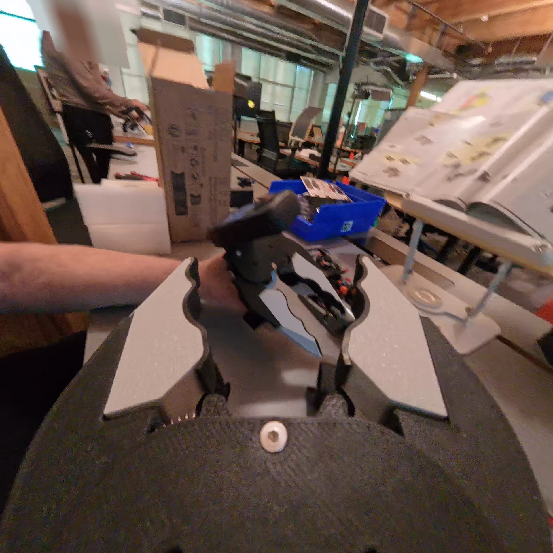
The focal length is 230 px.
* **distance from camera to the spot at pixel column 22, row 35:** 4.152 metres
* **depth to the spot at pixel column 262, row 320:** 0.261 metres
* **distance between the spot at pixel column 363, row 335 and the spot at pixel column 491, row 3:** 7.078 metres
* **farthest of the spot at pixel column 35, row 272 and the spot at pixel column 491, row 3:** The spot at pixel column 491, row 3
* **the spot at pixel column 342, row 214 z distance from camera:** 0.611 metres
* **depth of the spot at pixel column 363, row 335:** 0.079 metres
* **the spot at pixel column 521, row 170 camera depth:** 0.306 metres
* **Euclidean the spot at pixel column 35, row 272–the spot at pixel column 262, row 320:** 0.284 metres
